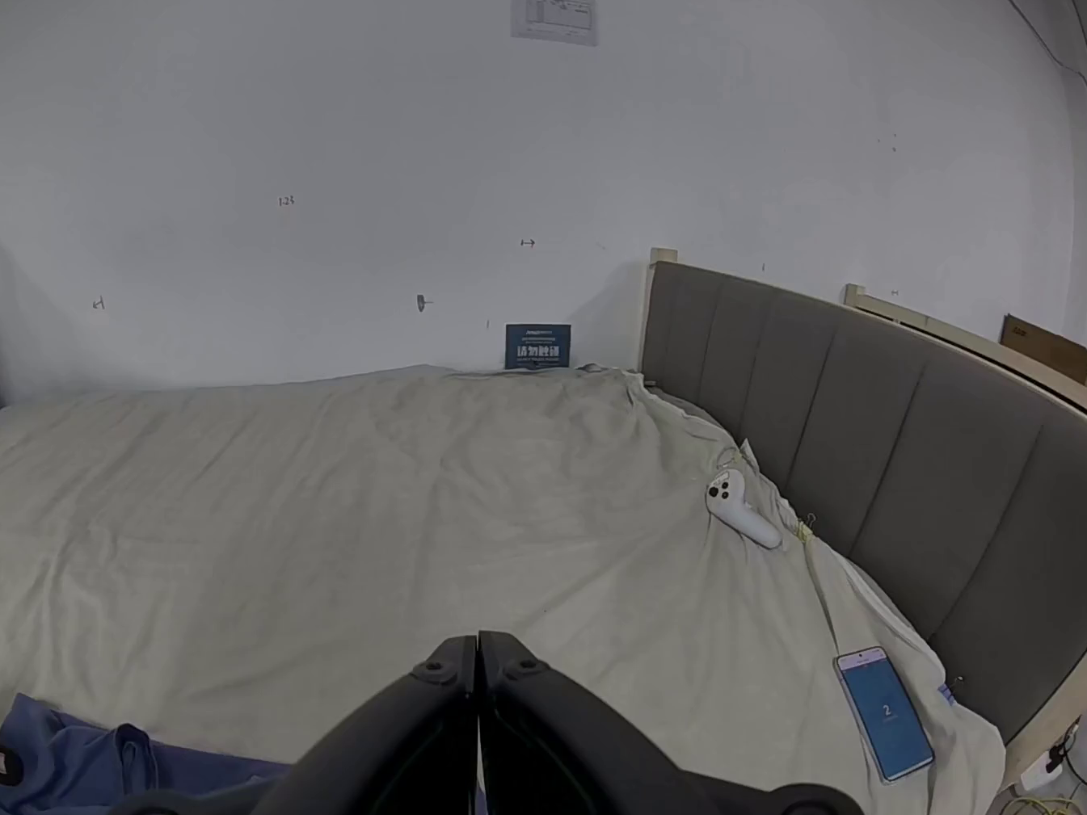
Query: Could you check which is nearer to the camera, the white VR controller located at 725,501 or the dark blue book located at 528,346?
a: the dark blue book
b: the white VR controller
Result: b: the white VR controller
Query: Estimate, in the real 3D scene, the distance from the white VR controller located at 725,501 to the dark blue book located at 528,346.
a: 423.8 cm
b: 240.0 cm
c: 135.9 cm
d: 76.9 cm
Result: d: 76.9 cm
